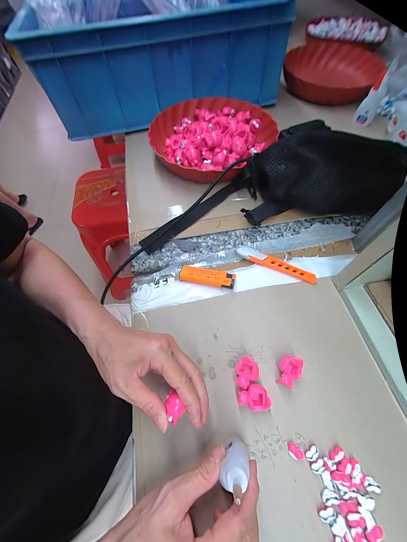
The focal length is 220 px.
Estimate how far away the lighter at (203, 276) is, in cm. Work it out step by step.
Opposite edges: (179, 272), (234, 281)
Real size across the line of sight ~ 8.1 cm
Size in the image = sqrt((234 - 179)**2 + (281 - 272)**2) = 56 px
Distance = focal length * real size / size in the image = 220 * 8.1 / 56 = 31.8 cm
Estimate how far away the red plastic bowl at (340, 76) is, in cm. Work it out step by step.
Opposite edges: (284, 58), (384, 69)
Real size across the line of sight ~ 27.4 cm
Size in the image = sqrt((384 - 284)**2 + (69 - 58)**2) = 101 px
Distance = focal length * real size / size in the image = 220 * 27.4 / 101 = 59.7 cm
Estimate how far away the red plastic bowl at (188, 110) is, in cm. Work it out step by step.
Opposite edges: (147, 133), (279, 133)
Real size across the line of sight ~ 26.8 cm
Size in the image = 279 - 147 = 132 px
Distance = focal length * real size / size in the image = 220 * 26.8 / 132 = 44.7 cm
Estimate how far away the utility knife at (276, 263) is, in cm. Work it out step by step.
Opposite edges: (236, 249), (316, 281)
Real size across the line of sight ~ 12.7 cm
Size in the image = sqrt((316 - 236)**2 + (281 - 249)**2) = 86 px
Distance = focal length * real size / size in the image = 220 * 12.7 / 86 = 32.5 cm
